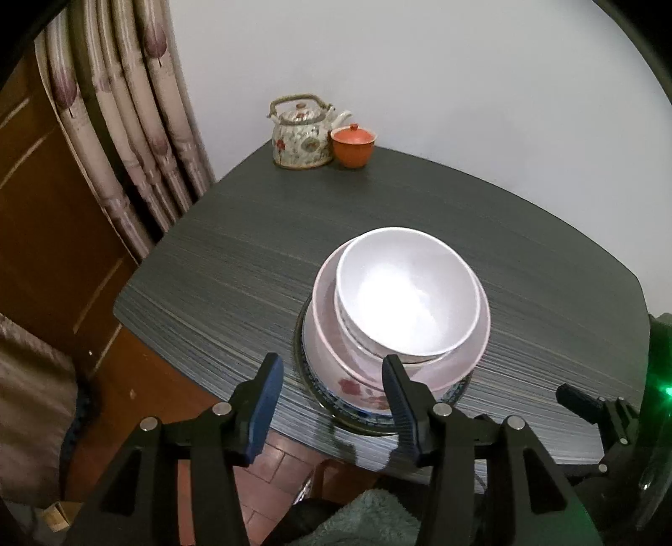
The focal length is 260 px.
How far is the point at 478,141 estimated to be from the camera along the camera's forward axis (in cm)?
45.5

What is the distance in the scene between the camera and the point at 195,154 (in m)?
0.784

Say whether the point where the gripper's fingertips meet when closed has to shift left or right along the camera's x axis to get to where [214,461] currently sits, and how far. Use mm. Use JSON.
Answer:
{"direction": "left", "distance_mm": 33}

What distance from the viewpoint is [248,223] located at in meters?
0.414

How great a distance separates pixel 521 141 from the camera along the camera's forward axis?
399 mm

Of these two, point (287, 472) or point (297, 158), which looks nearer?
point (297, 158)

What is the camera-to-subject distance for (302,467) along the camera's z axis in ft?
2.289

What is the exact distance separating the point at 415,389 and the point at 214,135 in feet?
3.116

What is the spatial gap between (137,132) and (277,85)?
1.868ft

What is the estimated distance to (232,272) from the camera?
359 millimetres

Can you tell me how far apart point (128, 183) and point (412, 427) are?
1.057m

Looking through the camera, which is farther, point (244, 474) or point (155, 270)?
point (244, 474)

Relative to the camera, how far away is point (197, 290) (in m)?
0.344

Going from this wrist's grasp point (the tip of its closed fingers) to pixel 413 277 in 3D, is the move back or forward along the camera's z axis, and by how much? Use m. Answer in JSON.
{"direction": "forward", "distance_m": 0.092}

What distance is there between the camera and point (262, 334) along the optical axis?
31.0 cm

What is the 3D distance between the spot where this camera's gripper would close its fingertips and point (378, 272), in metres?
0.110

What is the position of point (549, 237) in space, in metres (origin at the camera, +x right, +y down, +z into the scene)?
(0.467, -0.113, 0.408)

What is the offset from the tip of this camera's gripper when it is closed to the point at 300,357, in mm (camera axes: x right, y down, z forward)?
(-37, 40, 150)

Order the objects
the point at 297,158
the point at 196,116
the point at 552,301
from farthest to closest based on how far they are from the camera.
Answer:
the point at 196,116, the point at 297,158, the point at 552,301

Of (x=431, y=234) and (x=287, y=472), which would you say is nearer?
(x=431, y=234)

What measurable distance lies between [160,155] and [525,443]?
1103mm

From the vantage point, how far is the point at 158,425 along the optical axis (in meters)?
0.063

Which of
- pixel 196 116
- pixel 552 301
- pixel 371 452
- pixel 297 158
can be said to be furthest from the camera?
pixel 196 116

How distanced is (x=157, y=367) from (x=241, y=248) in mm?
866

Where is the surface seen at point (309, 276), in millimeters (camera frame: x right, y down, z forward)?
(-33, -18, 354)

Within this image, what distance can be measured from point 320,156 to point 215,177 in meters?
0.619

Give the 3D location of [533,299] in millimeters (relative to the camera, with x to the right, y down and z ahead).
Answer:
(321, 16, 326)
